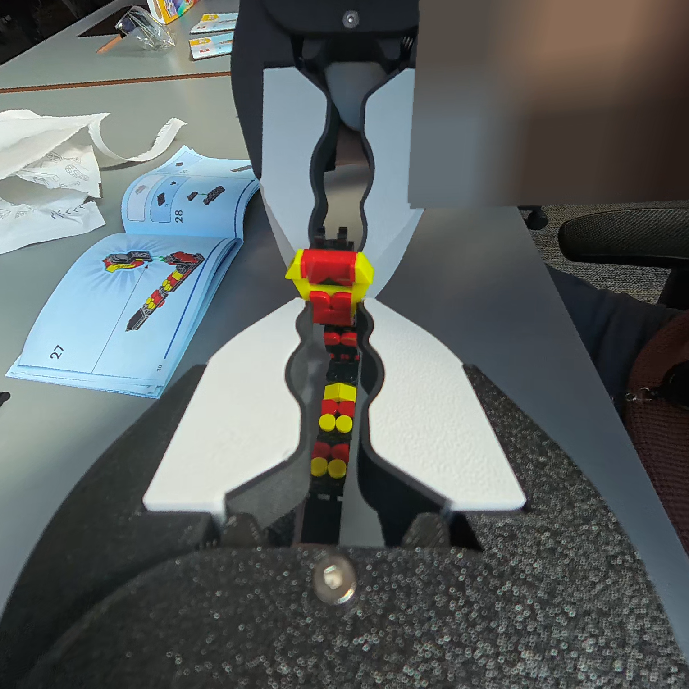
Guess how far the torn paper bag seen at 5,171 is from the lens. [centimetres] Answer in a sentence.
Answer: As far as I can tell, the torn paper bag seen at 5,171 is 27.9 centimetres from the camera.
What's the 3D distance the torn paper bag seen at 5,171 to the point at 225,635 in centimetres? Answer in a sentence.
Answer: The segment joining the torn paper bag seen at 5,171 and the point at 225,635 has a length of 38.9 centimetres.
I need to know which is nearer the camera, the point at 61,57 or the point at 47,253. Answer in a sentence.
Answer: Looking at the point at 61,57 and the point at 47,253, the camera sits closer to the point at 47,253.
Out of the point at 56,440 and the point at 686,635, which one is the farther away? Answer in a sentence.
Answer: In this photo, of the point at 56,440 and the point at 686,635, the more distant one is the point at 56,440.
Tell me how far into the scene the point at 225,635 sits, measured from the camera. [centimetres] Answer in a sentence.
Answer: The picture puts the point at 225,635 at a depth of 4.6 centimetres.
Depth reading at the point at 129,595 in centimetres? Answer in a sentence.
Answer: Measured from the camera, the point at 129,595 is 4.8 centimetres away.
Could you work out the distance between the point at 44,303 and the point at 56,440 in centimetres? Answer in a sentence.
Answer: The actual distance between the point at 44,303 and the point at 56,440 is close to 11.7 centimetres.
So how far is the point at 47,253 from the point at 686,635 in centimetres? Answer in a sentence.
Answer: Measured in 3D, the distance from the point at 47,253 to the point at 686,635 is 42.2 centimetres.
